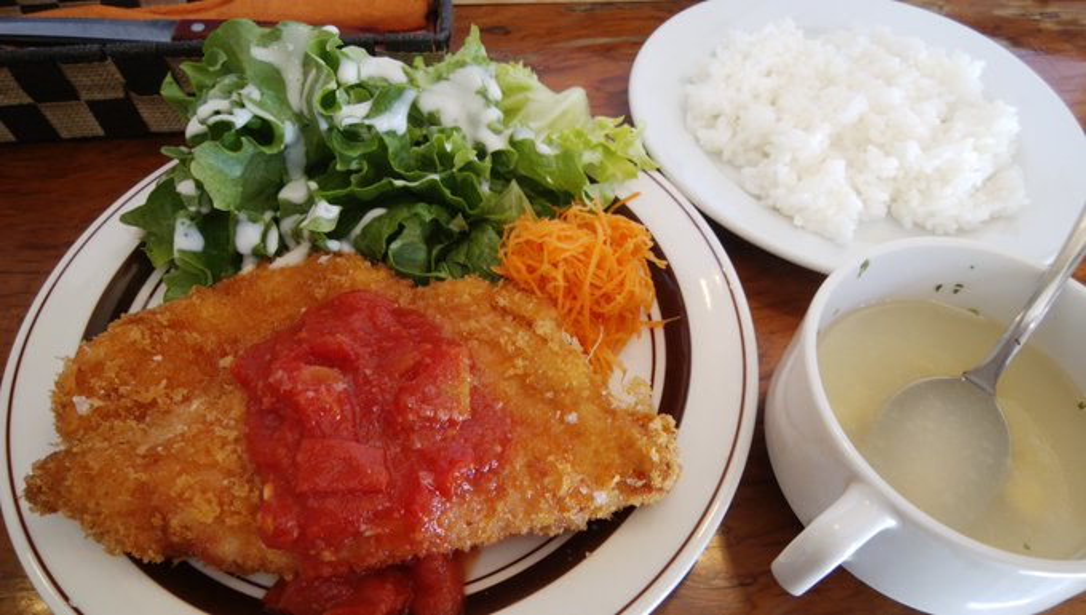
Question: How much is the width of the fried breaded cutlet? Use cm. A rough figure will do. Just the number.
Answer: 9

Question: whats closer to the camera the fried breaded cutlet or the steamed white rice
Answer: fried breaded cutlet

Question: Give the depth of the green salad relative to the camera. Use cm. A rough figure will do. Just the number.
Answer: 33

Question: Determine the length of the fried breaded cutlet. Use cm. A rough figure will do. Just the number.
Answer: 18

